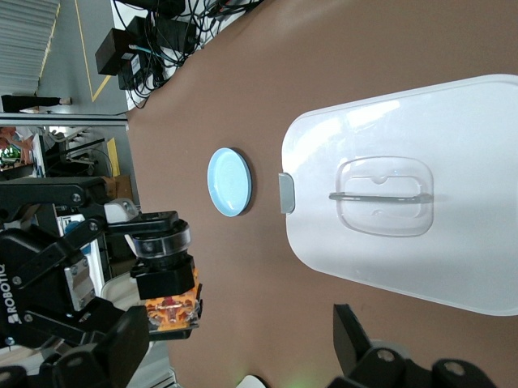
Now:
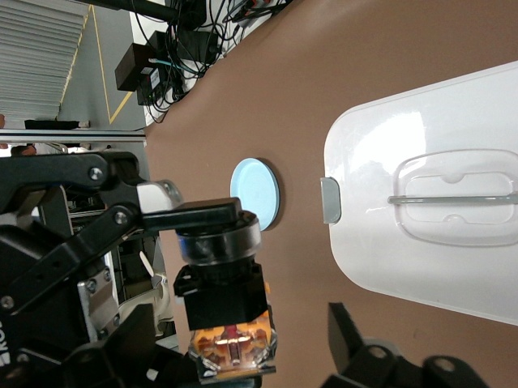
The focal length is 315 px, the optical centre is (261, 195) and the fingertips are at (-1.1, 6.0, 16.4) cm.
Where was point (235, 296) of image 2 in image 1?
[170, 278]
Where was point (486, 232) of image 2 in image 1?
[401, 225]
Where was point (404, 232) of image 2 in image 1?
[342, 223]
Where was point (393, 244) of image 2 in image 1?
[334, 232]
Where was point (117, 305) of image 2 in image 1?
[93, 283]
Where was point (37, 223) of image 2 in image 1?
[34, 225]
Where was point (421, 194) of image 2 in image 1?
[356, 191]
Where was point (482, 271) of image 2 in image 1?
[398, 256]
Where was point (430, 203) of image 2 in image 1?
[361, 200]
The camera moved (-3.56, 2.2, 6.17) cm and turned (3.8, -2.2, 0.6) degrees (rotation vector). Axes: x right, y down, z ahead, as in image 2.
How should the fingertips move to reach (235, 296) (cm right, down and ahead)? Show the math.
Same point in image 1: (170, 278)
Lens distortion: small
With the camera's turn undone = (170, 278) rotated by (-3.8, 2.2, -0.6) degrees = (182, 301)
Disparity in x = 182 - 235 = -53 px
Pixels from centre = 182 - 261 = -79 px
Depth = (focal length · move right - pixels from centre · move ahead) / disparity = (315 · (-3.56) - (-79) · 6.17) / (-53) = (-1121.4 - (-487.43)) / (-53) = -633.97 / (-53) = 12.0 cm
Right of the camera = (x - centre x) · depth / focal length = (235 - 261) · 12.0 / 315 = -1.0 cm
Down from the camera = (y - centre y) · depth / focal length = (296 - 195) · 12.0 / 315 = 3.8 cm
Offset = (right, down, depth) - fingertips = (-1.0, 3.8, 12.0) - (-1.1, 6.0, 16.4) = (0.1, -2.2, -4.4) cm
Between the fingers? no
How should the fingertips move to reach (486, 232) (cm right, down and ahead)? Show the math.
Same point in image 1: (401, 225)
Lens distortion: small
With the camera's turn undone = (401, 225) rotated by (-3.8, 2.2, -0.6) degrees = (417, 245)
Disparity in x = 417 - 486 = -69 px
Pixels from centre = 417 - 261 = 156 px
Depth = (focal length · move right - pixels from centre · move ahead) / disparity = (315 · (-3.56) - 156 · 6.17) / (-69) = (-1121.4 - 962.52) / (-69) = -2083.92 / (-69) = 30.2 cm
Right of the camera ≈ 21.9 cm
Down from the camera ≈ 3.5 cm
Offset = (right, down, depth) - fingertips = (21.9, 3.5, 30.2) - (-1.1, 6.0, 16.4) = (23.0, -2.5, 13.8) cm
Between the fingers? no
